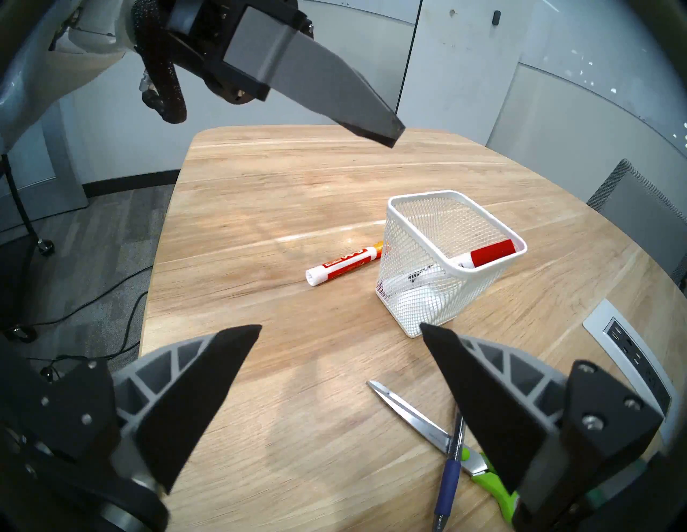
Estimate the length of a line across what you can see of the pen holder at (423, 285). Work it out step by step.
Real span ~ 13.3 cm
Edges: (379, 297), (479, 205)
Span in pixels = sqrt((479 - 379)**2 + (297 - 205)**2) = 136 px
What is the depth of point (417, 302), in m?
0.218
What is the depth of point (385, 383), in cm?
21.5
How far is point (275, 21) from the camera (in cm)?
9.3
